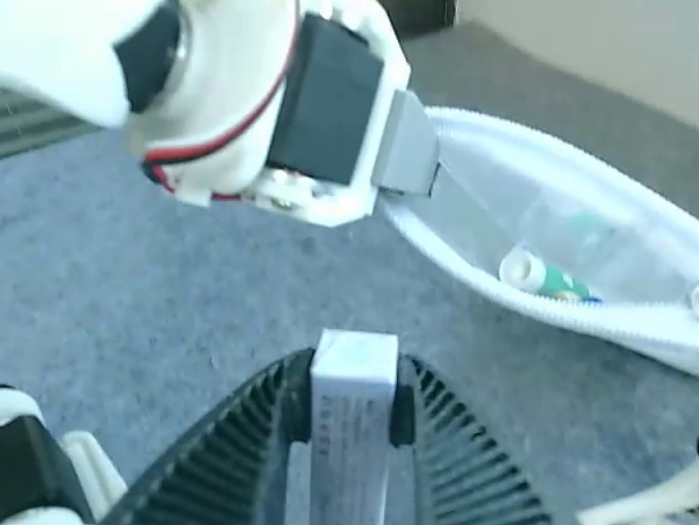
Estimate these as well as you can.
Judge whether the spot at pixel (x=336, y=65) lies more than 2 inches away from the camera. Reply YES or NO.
YES
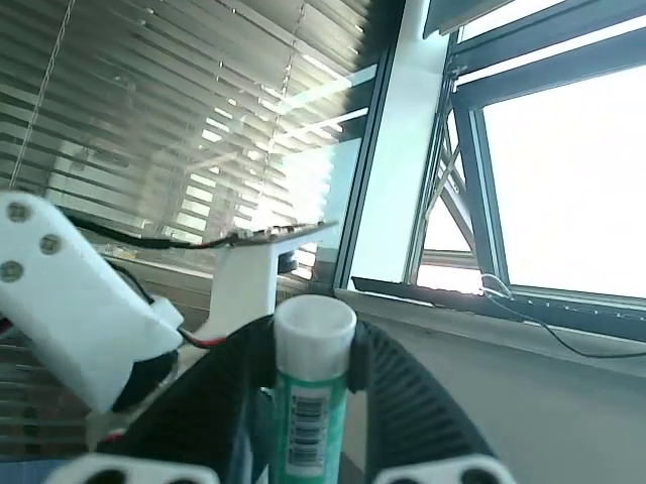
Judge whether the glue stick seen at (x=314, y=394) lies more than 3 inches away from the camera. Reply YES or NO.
YES
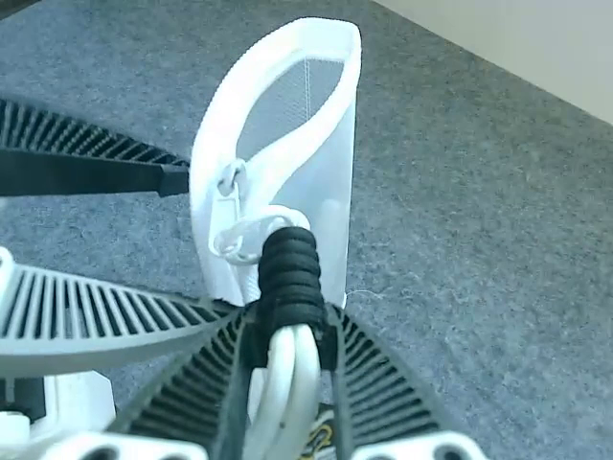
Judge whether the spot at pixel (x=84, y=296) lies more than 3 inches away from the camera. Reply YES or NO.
YES
